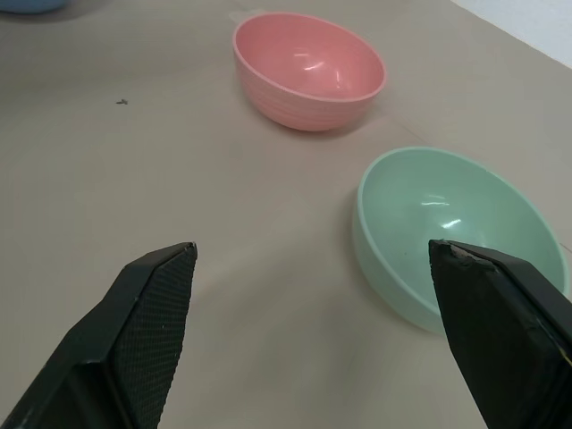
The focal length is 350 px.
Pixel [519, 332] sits 6.2 centimeters from the camera.
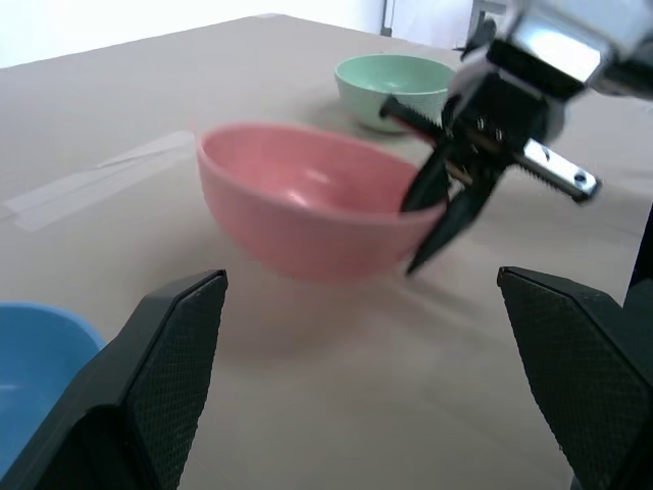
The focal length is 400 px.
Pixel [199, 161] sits 21.3 centimeters from the camera.
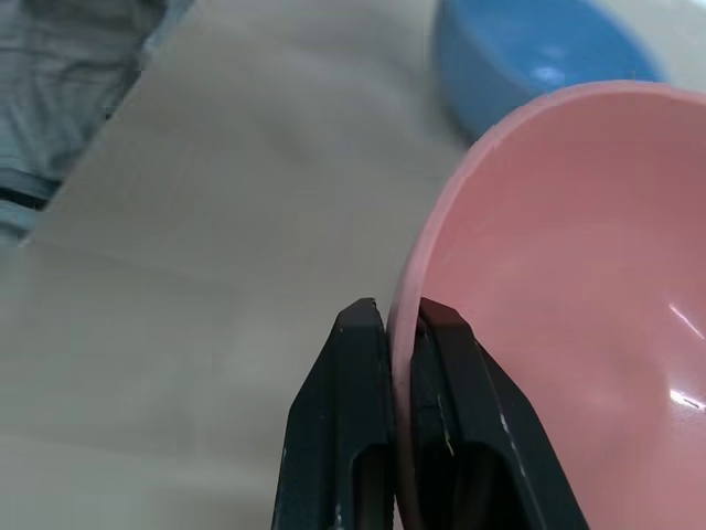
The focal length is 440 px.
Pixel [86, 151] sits 17.0 centimeters from the camera.
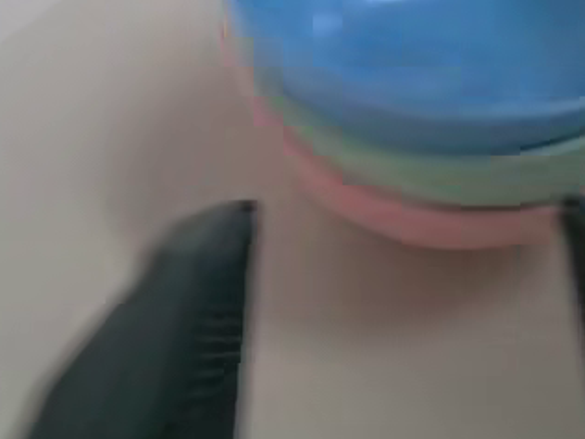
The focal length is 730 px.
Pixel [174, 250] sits 8.5 centimeters from the camera.
